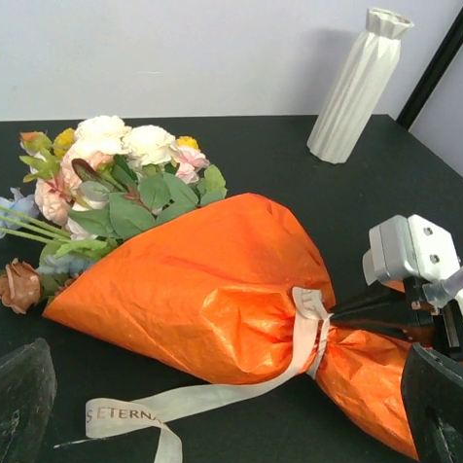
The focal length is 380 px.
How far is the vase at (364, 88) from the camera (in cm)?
61.3
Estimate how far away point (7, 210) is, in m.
0.389
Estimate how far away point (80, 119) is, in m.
0.620
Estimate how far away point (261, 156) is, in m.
0.661
